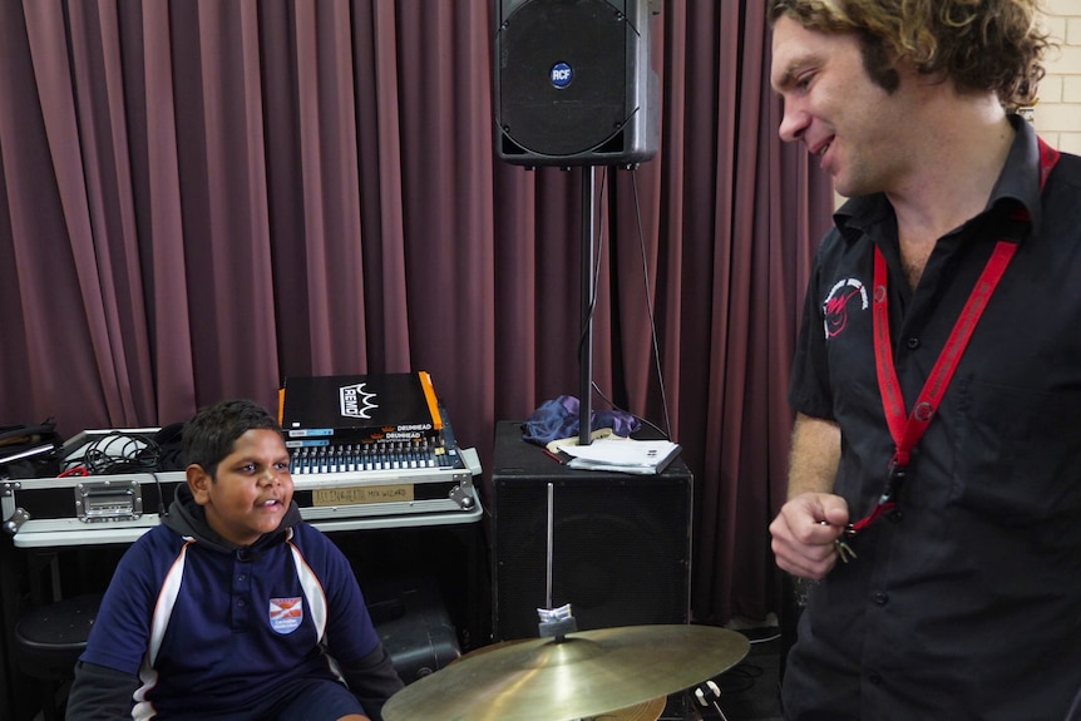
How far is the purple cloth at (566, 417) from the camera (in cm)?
238.3
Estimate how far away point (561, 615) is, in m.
1.115
